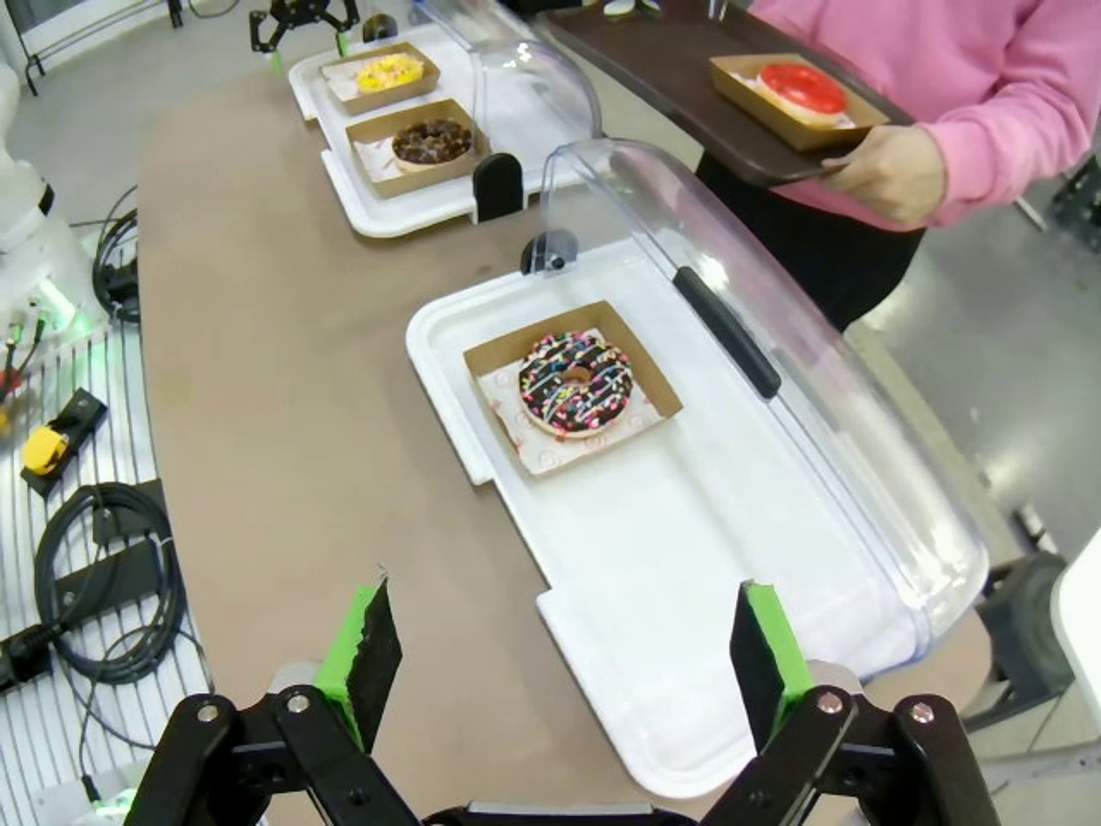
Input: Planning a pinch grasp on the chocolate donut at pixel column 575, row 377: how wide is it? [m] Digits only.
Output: 0.092
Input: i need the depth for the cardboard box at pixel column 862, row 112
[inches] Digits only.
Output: 19.1
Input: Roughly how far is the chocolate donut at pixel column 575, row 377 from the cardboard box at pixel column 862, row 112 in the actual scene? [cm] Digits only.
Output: 37.7
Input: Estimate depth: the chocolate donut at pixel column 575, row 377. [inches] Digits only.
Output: 19.8
